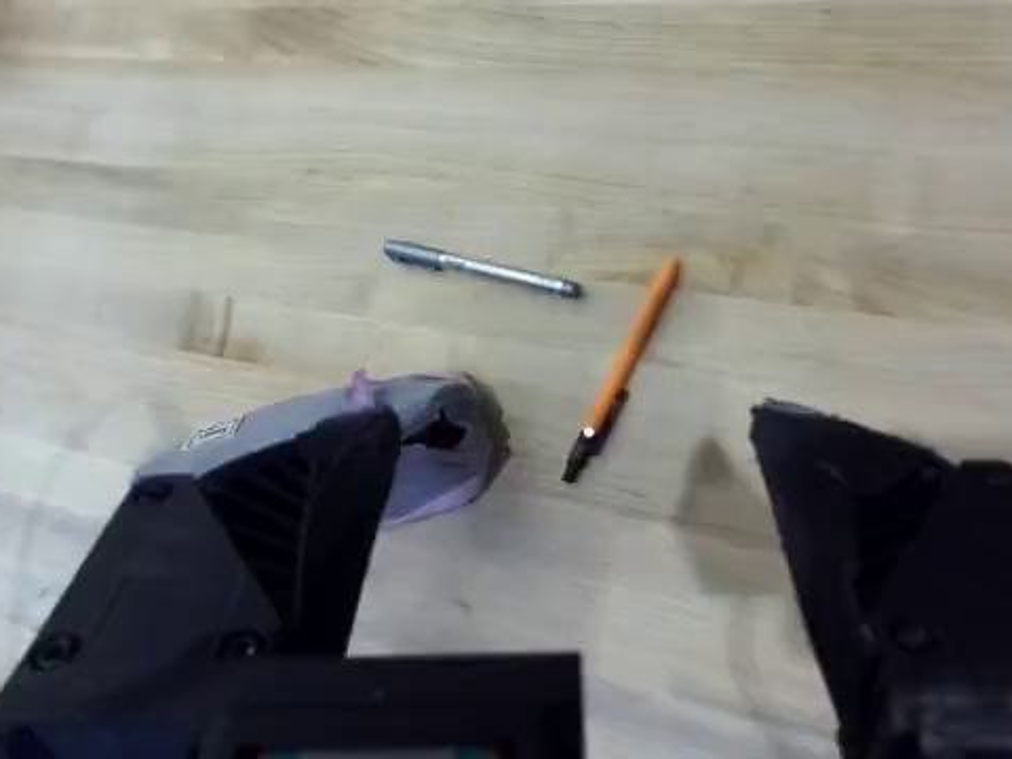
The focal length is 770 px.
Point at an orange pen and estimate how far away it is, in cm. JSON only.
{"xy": [610, 399], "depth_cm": 45.3}
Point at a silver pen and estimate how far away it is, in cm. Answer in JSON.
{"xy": [414, 254], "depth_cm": 51.2}
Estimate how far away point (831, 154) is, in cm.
44.1
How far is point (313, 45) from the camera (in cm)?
58.0
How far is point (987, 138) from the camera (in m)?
0.415
